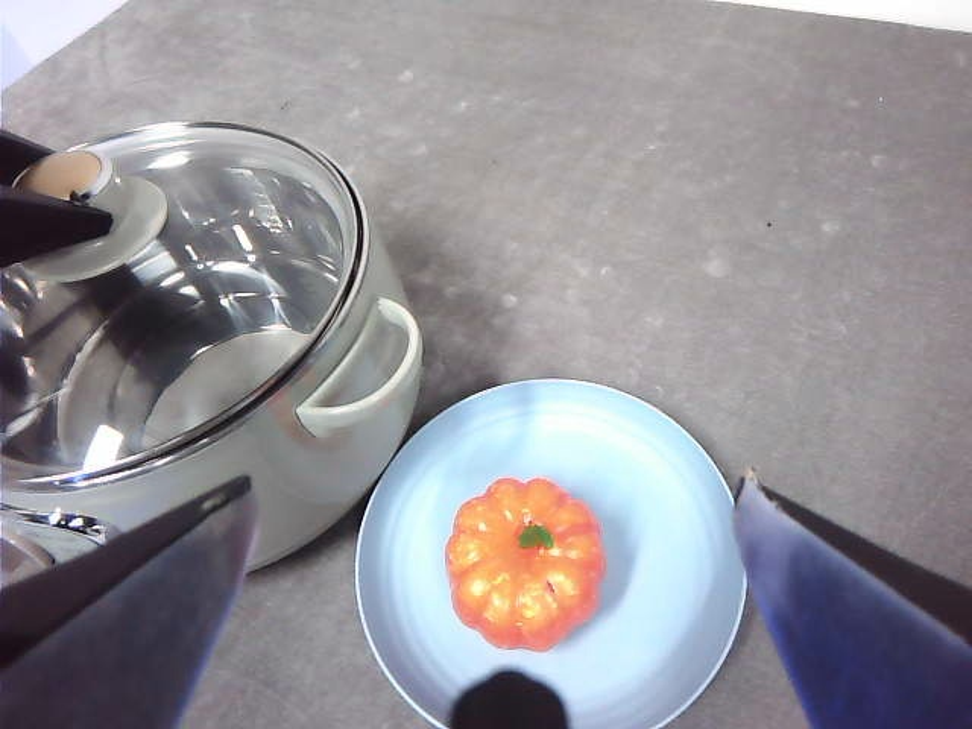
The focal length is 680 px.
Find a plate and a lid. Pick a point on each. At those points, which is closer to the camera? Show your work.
Plate: at (653, 646), depth ≈ 33.8 cm
Lid: at (126, 360), depth ≈ 42.9 cm
Compare the depths: 33.8 < 42.9
Closer to the camera: plate
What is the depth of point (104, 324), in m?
0.418
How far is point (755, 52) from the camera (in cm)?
60.6
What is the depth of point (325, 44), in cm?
69.8
